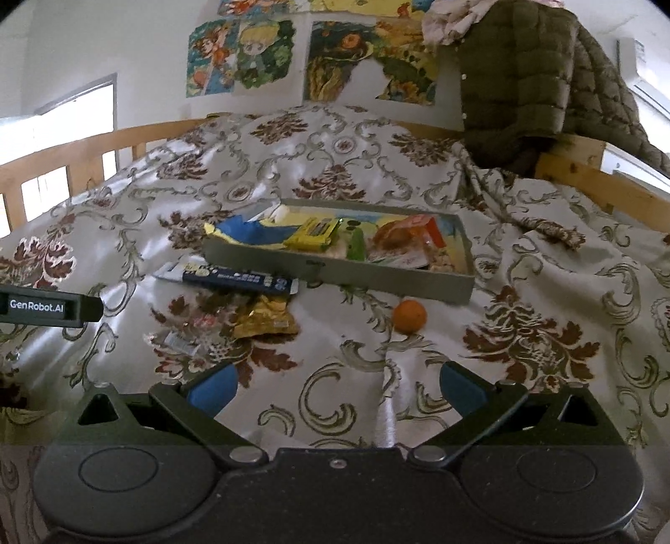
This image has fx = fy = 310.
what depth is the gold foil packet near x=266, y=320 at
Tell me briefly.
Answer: Looks like 31.1 cm.
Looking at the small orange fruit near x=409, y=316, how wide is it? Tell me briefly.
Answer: It's about 3.9 cm across.
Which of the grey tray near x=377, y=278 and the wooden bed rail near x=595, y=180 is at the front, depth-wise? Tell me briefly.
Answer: The grey tray is closer.
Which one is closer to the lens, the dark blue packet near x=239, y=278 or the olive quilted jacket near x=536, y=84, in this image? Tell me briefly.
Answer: The dark blue packet sits closer.
